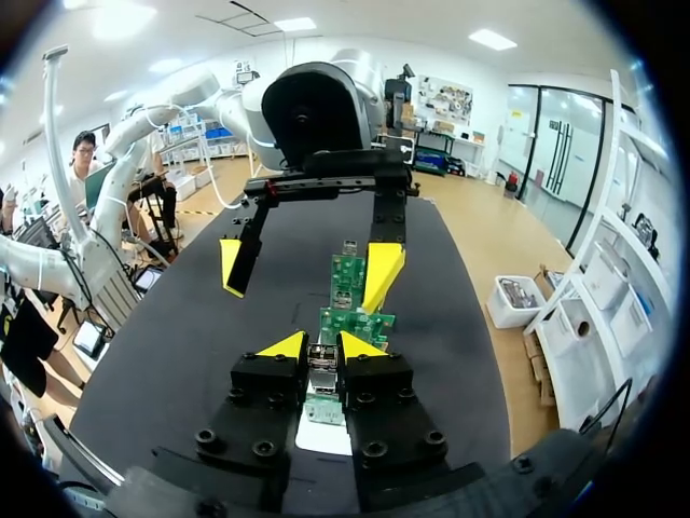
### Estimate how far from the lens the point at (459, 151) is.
about 132.0 inches

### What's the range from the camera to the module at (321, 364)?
about 4.1 inches

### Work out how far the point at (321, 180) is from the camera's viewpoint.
about 6.7 inches

